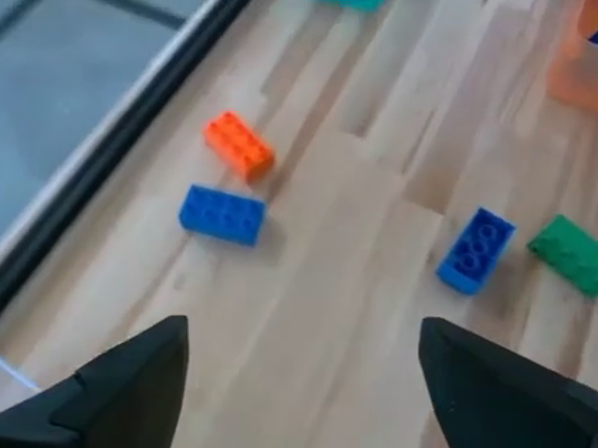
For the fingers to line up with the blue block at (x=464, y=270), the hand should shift 14 cm to the right.
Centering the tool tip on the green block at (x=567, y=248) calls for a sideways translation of 21 cm to the right.
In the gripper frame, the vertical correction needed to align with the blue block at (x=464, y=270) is 7 cm down.
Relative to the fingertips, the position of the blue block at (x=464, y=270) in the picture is higher.
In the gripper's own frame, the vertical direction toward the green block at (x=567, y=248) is down.
